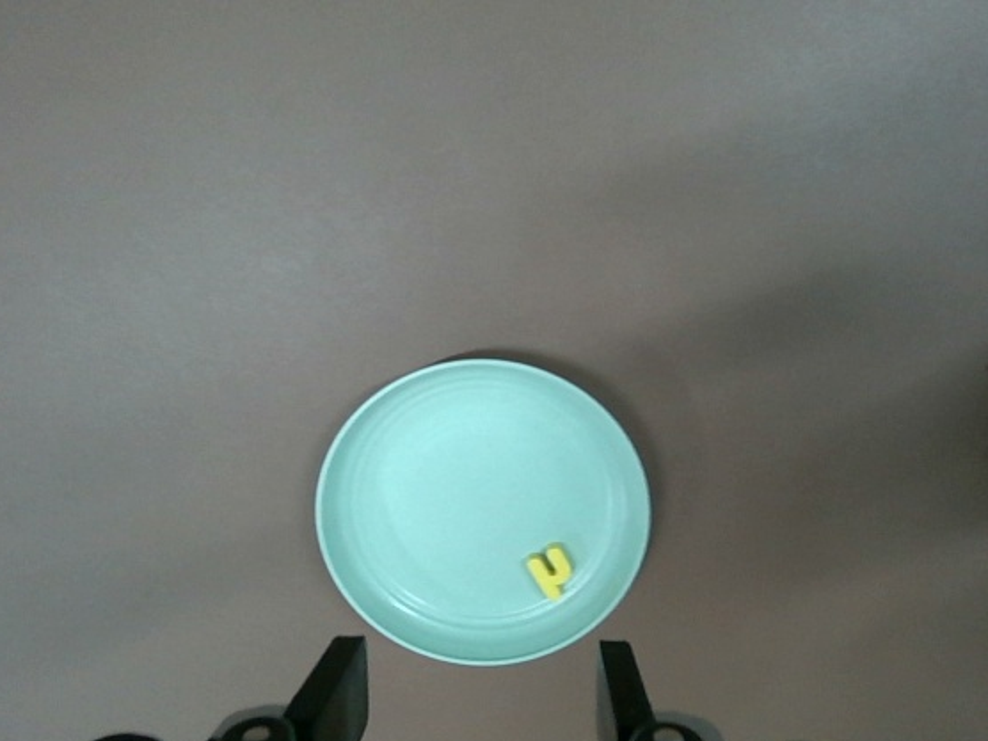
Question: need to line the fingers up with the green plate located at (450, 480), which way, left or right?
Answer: left

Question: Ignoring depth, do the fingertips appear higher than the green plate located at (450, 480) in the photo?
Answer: no

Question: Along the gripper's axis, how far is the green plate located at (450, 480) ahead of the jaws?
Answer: 26.6 centimetres

